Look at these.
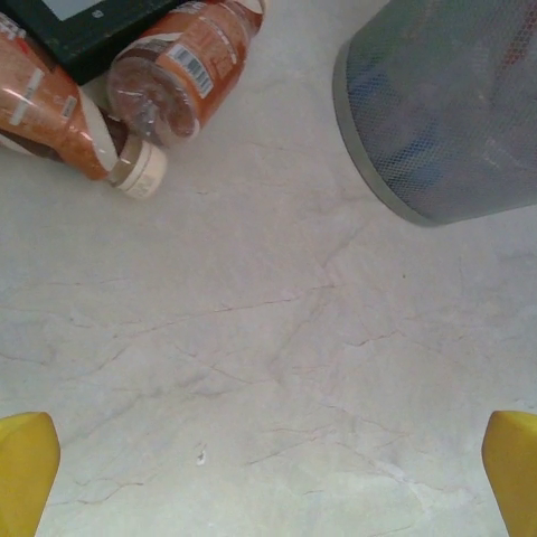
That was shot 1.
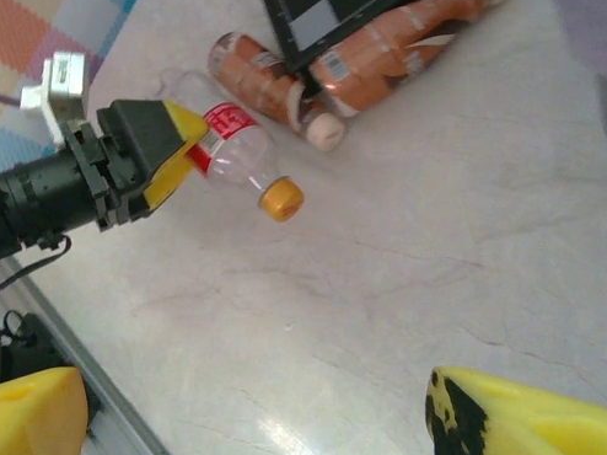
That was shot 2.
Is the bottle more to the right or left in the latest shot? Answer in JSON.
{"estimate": "right"}
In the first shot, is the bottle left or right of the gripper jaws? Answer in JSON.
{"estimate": "left"}
